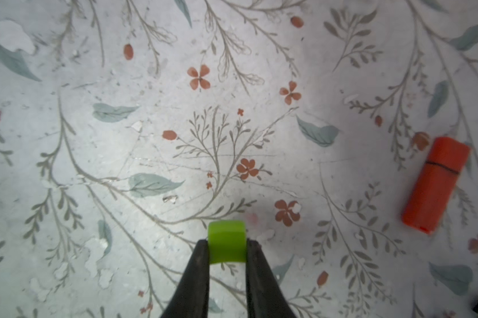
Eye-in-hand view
Estimate the small green USB cover's real width, not how big it looks in the image.
1.8cm
Estimate the true distance between the small green USB cover at (226, 241) and the orange capped drive at (436, 184).
13.1cm
Work out how far the orange capped drive is from the camera's viewpoint.
11.5cm
What depth would a depth sensor at the camera report for the small green USB cover?
8.9cm
